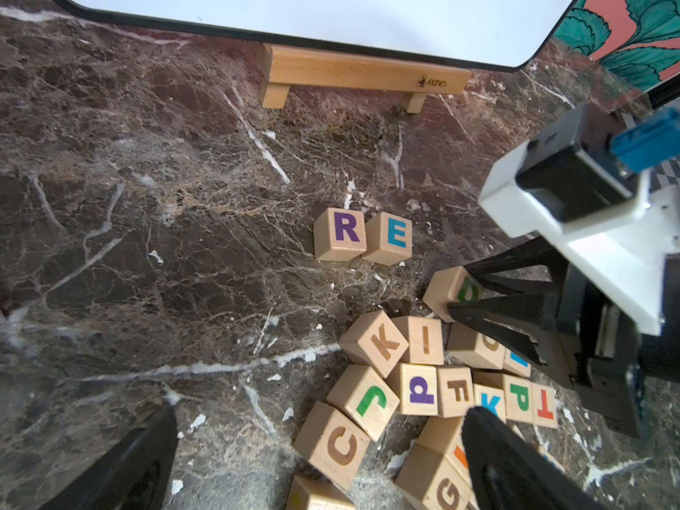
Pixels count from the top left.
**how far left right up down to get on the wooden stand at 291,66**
Left: 0.015 meters and up: 0.104 meters.

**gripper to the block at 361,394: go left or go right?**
Right.

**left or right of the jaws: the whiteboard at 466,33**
Right.

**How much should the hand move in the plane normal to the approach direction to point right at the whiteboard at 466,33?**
Right: 0.132 meters and up: 0.133 meters.

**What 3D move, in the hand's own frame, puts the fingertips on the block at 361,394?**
Right: 0.029 meters, down: 0.065 meters and forward: 0.063 meters.

